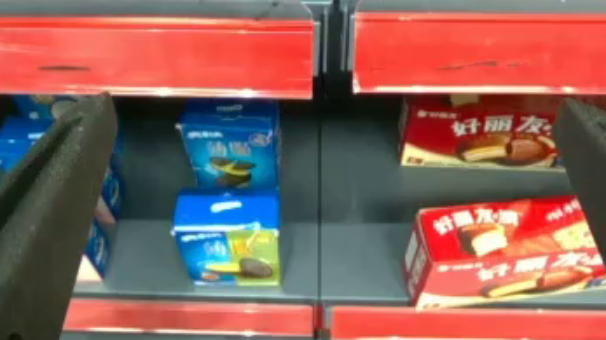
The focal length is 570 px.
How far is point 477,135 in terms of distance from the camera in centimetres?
63.6

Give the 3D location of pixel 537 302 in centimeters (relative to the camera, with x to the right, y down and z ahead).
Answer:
(23.8, 13.5, 59.2)

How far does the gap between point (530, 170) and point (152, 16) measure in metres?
0.511

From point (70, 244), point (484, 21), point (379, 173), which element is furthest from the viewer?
point (379, 173)

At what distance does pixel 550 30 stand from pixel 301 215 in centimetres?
40.5

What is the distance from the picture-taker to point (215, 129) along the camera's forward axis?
564 mm

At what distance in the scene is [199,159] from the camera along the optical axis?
59.4cm

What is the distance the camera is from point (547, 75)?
0.948 feet

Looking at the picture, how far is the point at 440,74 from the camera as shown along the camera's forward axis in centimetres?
28.9

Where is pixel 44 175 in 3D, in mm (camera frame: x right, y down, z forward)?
(-44, 1, 96)

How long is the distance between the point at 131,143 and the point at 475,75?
0.483m

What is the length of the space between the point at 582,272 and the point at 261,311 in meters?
0.318

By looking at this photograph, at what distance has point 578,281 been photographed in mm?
573

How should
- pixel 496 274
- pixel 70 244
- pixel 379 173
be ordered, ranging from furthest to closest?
1. pixel 379 173
2. pixel 496 274
3. pixel 70 244

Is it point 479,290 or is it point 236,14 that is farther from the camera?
point 479,290

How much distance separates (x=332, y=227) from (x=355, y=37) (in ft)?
1.235

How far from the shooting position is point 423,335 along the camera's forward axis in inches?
24.03

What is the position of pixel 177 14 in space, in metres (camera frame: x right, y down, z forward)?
(-0.066, -0.082, 0.294)

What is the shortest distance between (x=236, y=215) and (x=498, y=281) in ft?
0.846

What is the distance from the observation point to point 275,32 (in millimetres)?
284

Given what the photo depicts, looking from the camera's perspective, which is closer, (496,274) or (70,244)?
(70,244)

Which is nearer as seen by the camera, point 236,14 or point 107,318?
point 236,14

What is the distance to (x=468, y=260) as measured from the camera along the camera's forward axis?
516 mm
